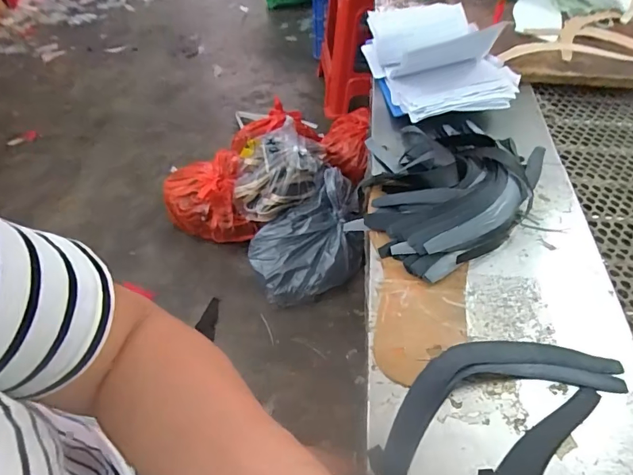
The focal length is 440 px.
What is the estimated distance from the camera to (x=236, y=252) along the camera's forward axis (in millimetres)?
1331

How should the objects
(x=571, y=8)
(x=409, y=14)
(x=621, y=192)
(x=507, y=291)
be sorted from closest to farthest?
(x=507, y=291) < (x=621, y=192) < (x=409, y=14) < (x=571, y=8)

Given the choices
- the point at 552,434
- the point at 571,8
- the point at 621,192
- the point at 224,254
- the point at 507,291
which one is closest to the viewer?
the point at 552,434

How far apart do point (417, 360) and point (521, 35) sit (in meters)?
0.599

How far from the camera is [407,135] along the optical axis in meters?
0.564

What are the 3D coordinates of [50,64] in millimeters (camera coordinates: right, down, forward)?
(-1213, -789, 2046)

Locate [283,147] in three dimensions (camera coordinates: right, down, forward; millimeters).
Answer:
(-95, -259, 1261)

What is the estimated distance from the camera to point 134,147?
1732 millimetres

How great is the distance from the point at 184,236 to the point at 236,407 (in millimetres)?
1277

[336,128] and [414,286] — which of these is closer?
[414,286]

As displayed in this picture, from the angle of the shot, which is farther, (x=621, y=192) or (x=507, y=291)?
(x=621, y=192)

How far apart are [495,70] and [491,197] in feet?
0.845

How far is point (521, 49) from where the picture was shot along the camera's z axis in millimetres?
661

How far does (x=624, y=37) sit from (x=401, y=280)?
62.4cm

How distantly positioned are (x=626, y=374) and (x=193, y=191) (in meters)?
1.155

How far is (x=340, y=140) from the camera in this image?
1.423m

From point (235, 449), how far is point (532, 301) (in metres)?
0.310

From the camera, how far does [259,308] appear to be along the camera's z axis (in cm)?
121.7

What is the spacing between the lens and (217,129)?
1605mm

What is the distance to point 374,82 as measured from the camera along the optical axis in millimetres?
633

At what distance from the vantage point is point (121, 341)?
259 mm

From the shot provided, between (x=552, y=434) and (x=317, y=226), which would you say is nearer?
(x=552, y=434)

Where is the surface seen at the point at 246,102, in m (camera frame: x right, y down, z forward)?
(-0.294, -0.577, 1.872)
